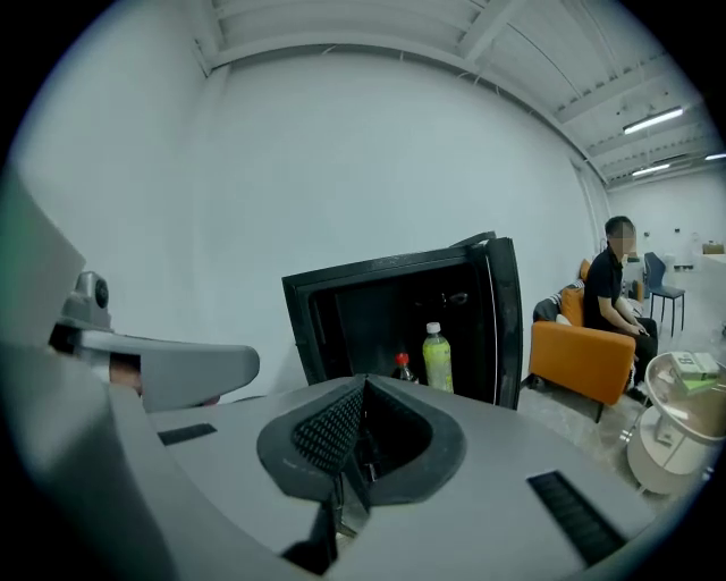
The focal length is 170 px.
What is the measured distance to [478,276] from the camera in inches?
11.61

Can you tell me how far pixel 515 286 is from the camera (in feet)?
0.794

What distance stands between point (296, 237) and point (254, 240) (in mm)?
170

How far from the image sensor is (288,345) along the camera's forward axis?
0.621 m

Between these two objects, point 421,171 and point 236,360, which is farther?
point 421,171

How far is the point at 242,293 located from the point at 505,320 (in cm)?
80.2

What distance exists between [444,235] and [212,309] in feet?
3.442

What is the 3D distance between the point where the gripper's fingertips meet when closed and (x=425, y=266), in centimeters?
22.8

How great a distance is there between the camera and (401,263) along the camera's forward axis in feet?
0.907

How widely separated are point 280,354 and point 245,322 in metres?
0.187

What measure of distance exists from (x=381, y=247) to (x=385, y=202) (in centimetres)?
20.2

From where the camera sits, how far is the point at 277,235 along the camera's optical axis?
60.1cm

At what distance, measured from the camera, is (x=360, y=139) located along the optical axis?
646 millimetres

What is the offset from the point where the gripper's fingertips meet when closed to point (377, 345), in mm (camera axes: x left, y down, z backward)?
(-48, 141, -490)

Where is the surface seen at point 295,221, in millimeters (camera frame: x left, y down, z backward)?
(273, -271, -612)

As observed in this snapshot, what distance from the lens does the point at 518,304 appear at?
0.243 metres

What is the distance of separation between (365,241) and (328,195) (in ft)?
0.796

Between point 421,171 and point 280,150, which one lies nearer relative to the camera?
point 280,150

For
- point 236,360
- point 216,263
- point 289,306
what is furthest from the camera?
point 216,263

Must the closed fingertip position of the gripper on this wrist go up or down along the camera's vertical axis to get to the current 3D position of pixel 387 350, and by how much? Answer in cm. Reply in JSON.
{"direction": "down", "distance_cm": 16.1}

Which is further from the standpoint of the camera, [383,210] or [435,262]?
[383,210]

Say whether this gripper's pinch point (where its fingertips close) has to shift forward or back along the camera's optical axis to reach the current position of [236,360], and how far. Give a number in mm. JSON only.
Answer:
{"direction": "back", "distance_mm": 26}

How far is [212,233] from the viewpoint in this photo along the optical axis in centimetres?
54.4

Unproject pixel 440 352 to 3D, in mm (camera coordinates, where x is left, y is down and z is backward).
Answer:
(-165, 134, -348)

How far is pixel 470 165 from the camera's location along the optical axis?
30.05 inches

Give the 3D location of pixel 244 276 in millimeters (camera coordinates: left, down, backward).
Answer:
(470, -59, -581)

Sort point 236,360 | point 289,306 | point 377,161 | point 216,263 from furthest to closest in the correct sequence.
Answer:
point 377,161
point 216,263
point 289,306
point 236,360
